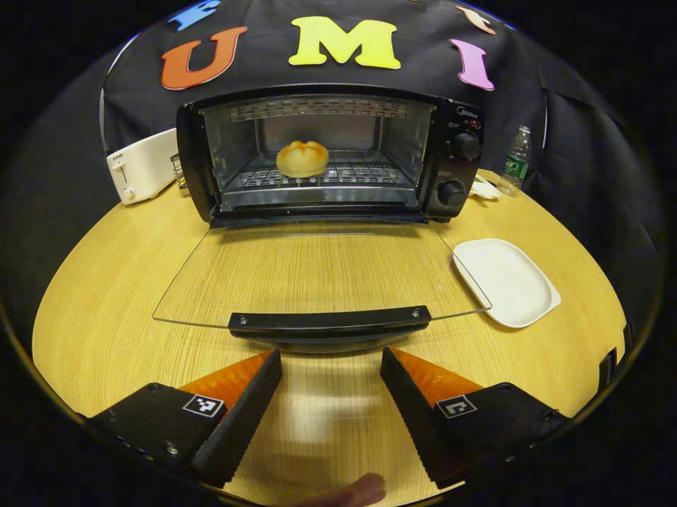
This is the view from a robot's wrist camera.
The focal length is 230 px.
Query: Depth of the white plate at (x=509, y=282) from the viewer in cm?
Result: 20.2
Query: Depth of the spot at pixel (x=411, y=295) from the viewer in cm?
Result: 19.3
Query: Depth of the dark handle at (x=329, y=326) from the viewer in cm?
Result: 12.8
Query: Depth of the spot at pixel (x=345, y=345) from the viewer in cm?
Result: 13.6
